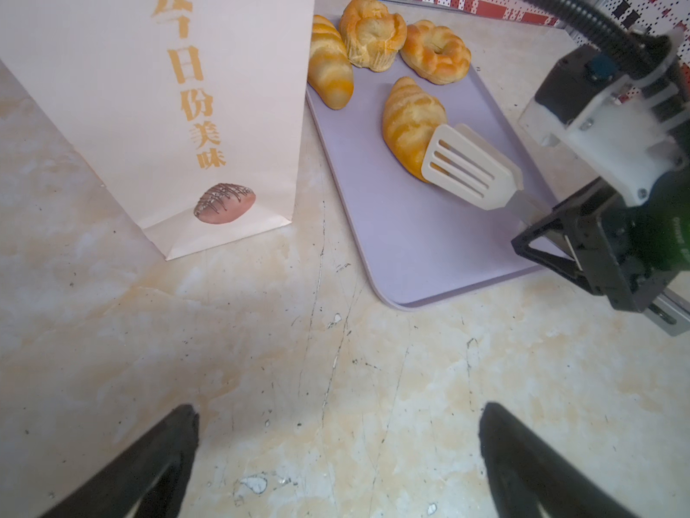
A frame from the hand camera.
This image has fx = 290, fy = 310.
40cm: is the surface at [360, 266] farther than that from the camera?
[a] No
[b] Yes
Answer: a
